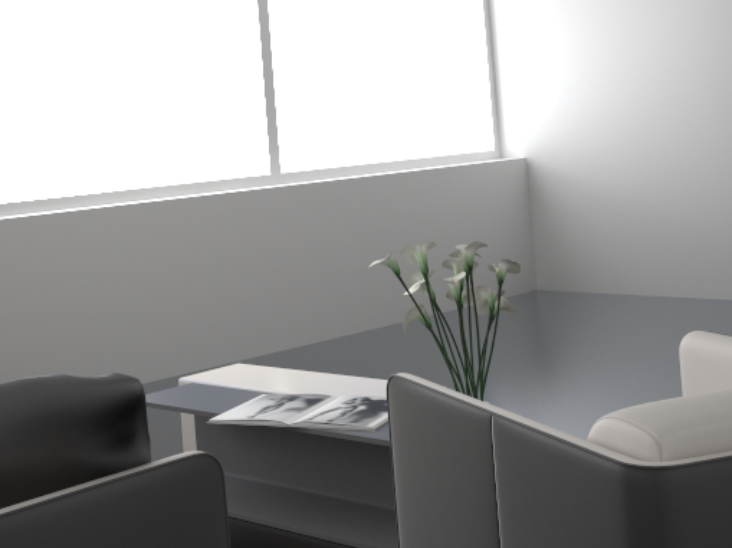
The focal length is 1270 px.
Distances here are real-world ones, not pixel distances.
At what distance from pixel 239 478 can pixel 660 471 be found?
2657mm

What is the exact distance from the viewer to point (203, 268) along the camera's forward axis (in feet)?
21.1

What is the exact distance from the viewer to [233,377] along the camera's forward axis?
14.9 ft

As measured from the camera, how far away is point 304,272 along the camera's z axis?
696 centimetres

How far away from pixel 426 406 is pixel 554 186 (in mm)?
5945

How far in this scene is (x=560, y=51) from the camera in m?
8.11

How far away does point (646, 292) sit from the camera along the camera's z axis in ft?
26.1

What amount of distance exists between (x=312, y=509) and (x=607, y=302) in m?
4.17

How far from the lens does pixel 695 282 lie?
305 inches

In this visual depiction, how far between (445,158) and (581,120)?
890mm

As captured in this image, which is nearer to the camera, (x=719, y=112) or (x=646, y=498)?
(x=646, y=498)

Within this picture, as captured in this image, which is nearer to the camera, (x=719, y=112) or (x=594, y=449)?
(x=594, y=449)

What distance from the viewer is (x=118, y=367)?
6.08 metres

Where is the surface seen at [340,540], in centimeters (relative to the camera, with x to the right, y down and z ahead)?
(-8, 74, 371)

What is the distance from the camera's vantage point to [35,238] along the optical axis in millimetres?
5708

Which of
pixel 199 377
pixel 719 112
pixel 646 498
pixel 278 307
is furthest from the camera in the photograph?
pixel 719 112

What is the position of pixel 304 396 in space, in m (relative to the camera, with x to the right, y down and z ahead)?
(-0.20, 0.38, 4.08)

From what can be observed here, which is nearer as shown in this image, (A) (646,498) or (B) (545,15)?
(A) (646,498)

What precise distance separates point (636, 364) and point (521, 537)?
384cm

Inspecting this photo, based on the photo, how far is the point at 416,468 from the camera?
259 cm

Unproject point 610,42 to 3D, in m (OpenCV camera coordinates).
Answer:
(1.51, -1.43, 7.86)

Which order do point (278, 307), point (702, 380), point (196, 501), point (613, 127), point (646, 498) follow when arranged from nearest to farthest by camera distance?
point (646, 498) < point (196, 501) < point (702, 380) < point (278, 307) < point (613, 127)

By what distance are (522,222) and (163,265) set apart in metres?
2.96
